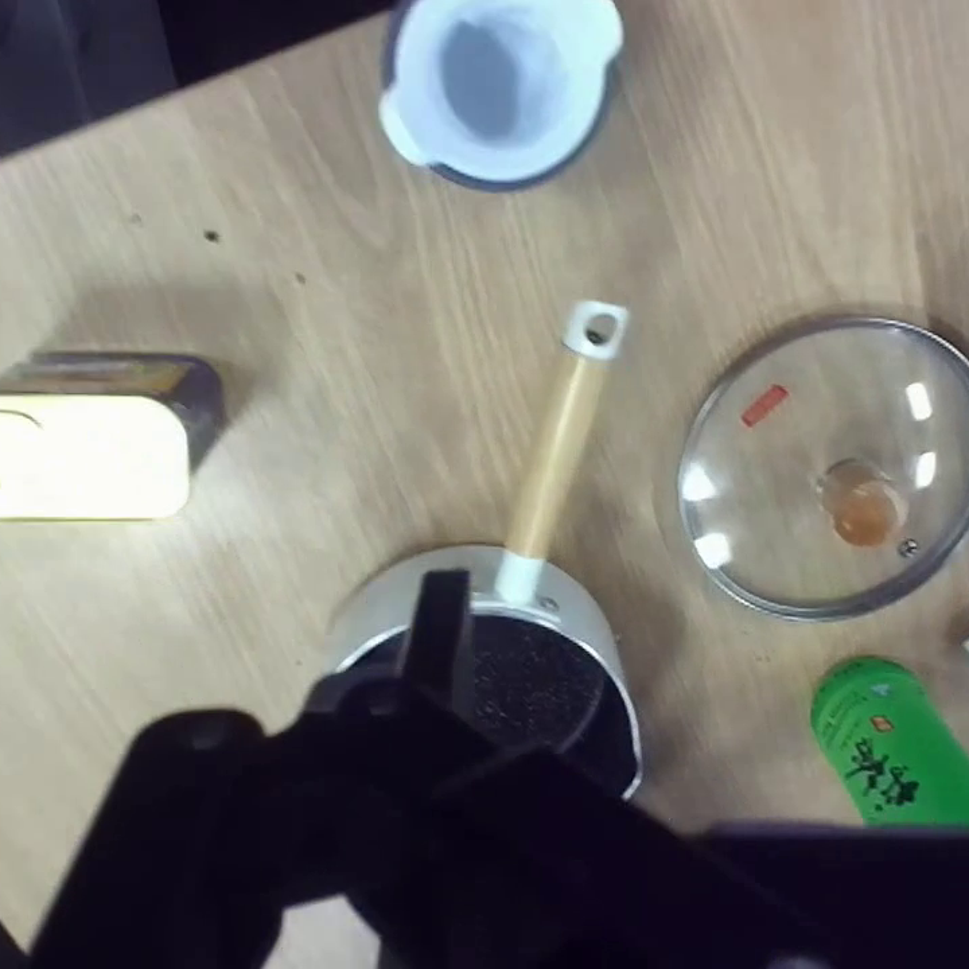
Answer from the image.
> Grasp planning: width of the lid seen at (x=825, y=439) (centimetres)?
I'd estimate 16.3 centimetres.
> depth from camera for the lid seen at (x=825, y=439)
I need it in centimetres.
Close to 52.3 centimetres.
